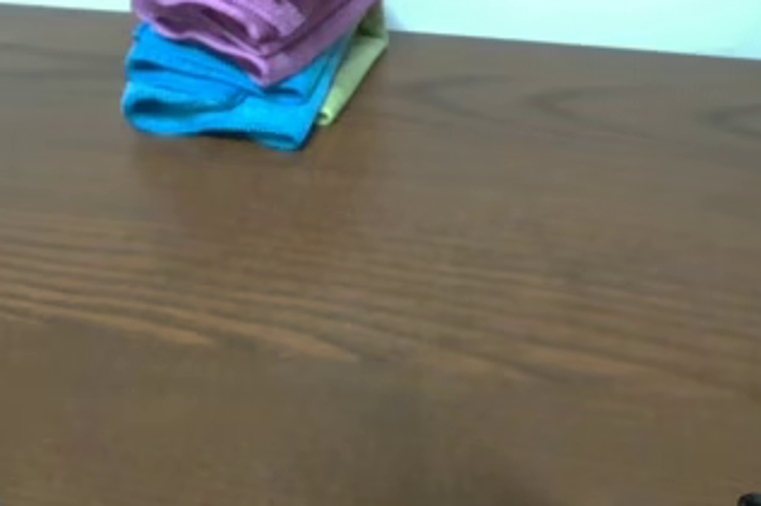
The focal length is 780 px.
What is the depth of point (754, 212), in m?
0.423
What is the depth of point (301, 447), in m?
0.294
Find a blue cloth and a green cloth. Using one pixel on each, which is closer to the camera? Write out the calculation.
Blue cloth: pixel (193, 97), depth ≈ 45.2 cm
Green cloth: pixel (363, 63), depth ≈ 53.4 cm
Compare the depths: 45.2 < 53.4
Closer: blue cloth
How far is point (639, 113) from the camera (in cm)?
50.7
